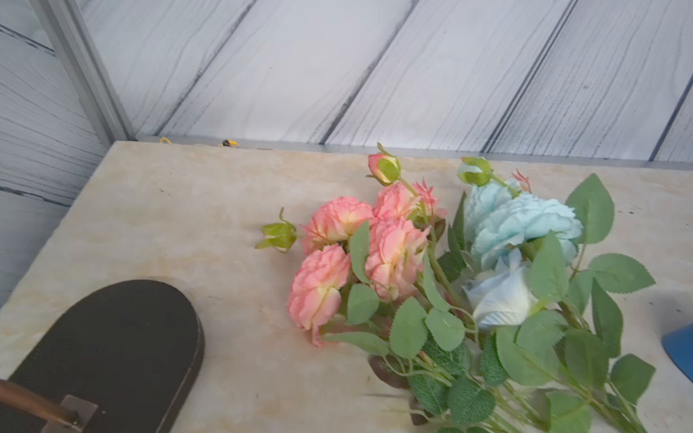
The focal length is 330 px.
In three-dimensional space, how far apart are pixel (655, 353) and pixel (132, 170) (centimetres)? 53.5
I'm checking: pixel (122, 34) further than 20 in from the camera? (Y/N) N
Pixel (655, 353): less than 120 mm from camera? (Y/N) N
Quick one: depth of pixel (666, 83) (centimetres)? 42.9
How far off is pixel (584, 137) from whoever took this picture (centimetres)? 45.9
